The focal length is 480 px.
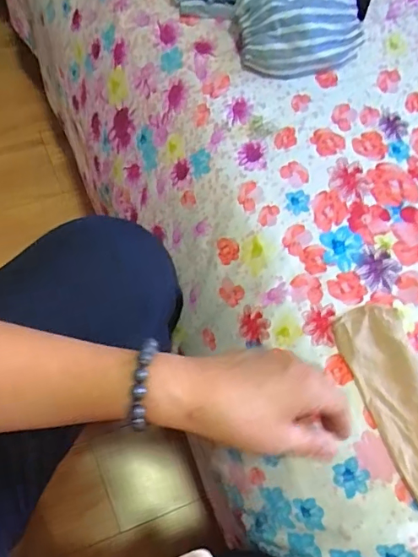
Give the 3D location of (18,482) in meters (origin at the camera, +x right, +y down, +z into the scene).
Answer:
(-0.179, 0.192, 0.409)

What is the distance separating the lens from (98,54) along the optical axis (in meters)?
0.606

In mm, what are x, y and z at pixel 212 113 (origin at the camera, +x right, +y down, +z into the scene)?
(-1, -166, 519)

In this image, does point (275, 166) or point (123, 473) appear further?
point (123, 473)

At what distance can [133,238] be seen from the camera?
440 millimetres

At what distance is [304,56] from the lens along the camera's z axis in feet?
1.689

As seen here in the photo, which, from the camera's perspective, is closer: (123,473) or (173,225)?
(173,225)

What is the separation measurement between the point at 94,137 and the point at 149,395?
0.452 metres

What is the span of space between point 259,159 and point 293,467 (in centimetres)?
30.2

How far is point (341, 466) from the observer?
0.414 m

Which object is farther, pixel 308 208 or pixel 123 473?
pixel 123 473

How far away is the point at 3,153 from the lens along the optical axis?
993 millimetres

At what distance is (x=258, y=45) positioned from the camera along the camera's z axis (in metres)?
0.505

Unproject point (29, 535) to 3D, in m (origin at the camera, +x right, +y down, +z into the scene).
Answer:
(-0.301, 0.433, 0.728)

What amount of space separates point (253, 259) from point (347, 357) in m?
0.127

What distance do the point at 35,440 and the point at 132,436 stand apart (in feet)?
1.380

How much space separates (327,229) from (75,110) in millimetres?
411

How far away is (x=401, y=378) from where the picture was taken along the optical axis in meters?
0.425

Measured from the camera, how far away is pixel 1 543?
15.48 inches

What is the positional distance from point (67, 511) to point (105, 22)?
72.3cm

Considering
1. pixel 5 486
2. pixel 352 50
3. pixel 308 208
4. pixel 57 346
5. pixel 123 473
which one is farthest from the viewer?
pixel 123 473

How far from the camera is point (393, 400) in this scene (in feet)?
1.385

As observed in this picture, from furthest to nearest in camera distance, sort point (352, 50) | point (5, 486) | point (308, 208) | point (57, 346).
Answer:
point (352, 50)
point (308, 208)
point (5, 486)
point (57, 346)
